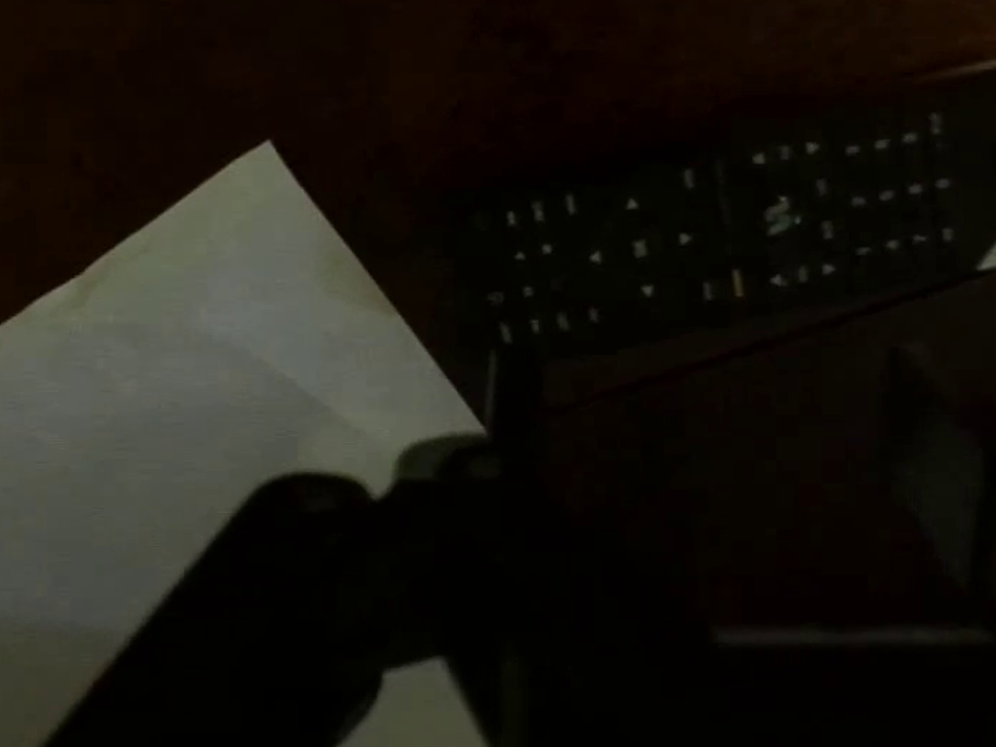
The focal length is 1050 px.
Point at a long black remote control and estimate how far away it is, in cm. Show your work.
Pixel: (864, 204)
Edge pixels: (743, 136), (789, 308)
Size in the image = sqrt((789 - 743)^2 + (308 - 136)^2) = 178 px
Actual size: about 5.0 cm
Distance = focal length * actual size / size in the image = 1050 * 5.0 / 178 = 29.5 cm
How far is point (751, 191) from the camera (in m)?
0.28
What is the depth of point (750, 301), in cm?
28.6
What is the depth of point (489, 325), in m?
0.29
